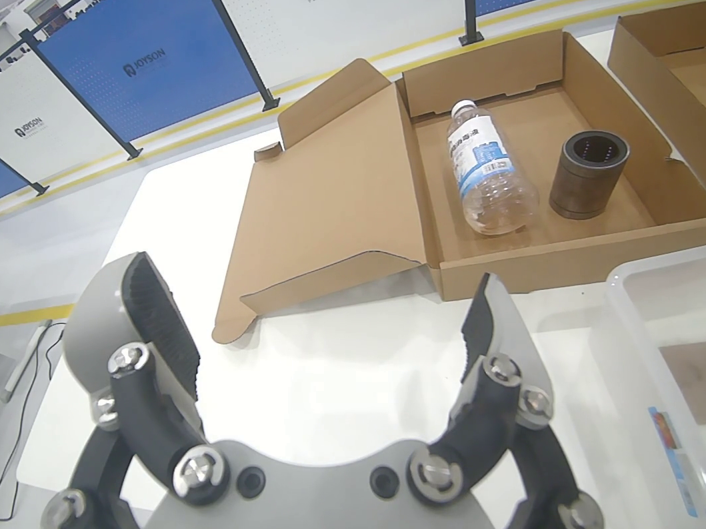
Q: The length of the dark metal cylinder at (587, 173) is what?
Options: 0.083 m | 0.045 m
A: 0.083 m
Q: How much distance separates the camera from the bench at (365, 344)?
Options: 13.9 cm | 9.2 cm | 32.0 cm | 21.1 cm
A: 32.0 cm
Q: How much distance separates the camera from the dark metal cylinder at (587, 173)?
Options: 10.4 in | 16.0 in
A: 10.4 in
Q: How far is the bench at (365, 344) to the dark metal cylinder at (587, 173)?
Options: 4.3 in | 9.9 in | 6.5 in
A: 9.9 in
